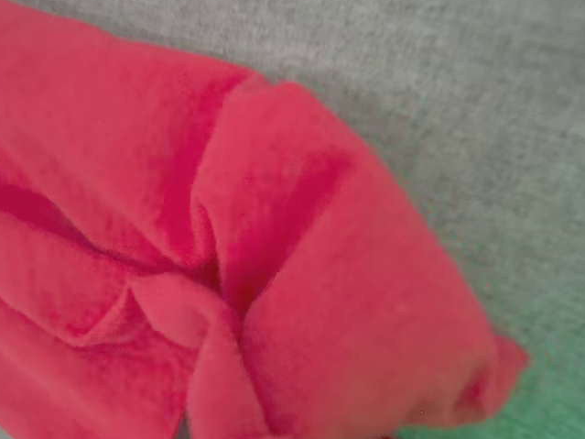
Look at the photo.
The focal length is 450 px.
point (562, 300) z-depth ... 3 inches
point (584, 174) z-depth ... 3 inches
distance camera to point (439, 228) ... 3 inches
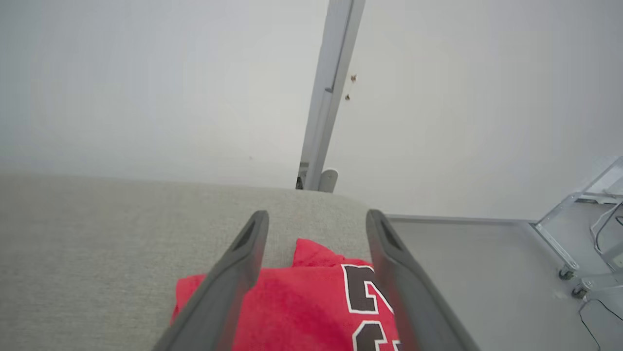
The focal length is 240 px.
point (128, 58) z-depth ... 14 inches
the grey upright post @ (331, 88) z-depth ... 21 inches
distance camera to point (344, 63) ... 19 inches
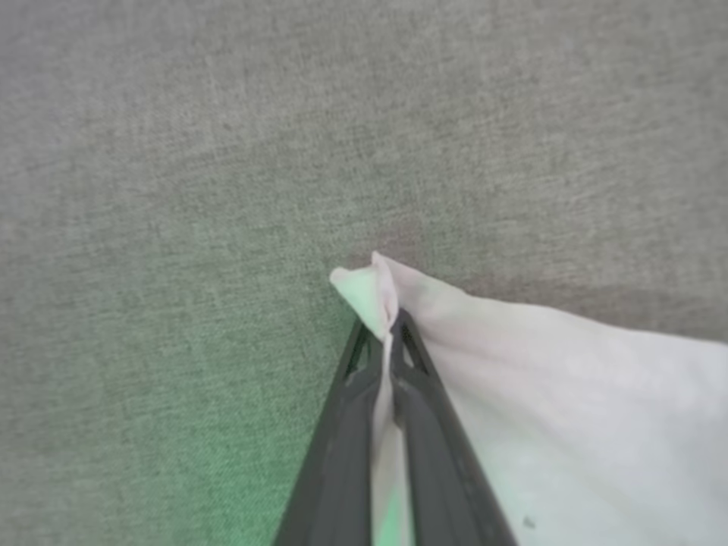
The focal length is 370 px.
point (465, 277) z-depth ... 4 inches
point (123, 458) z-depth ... 4 inches
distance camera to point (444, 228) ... 4 inches
